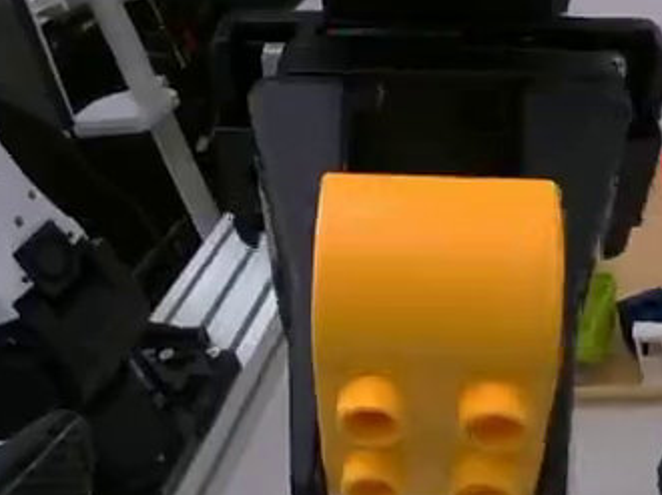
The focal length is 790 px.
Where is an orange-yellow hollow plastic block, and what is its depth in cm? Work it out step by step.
Pixel: (436, 269)
Edges: (313, 340), (559, 349)
Size in the image = √((559 − 313)² + (349 − 340)²) = 246 px
True size ≈ 3.1 cm
Distance = focal length × true size / size in the image = 790 × 3.1 / 246 = 10.0 cm
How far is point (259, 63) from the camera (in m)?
0.179
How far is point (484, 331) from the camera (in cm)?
9.8
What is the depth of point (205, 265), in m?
0.706
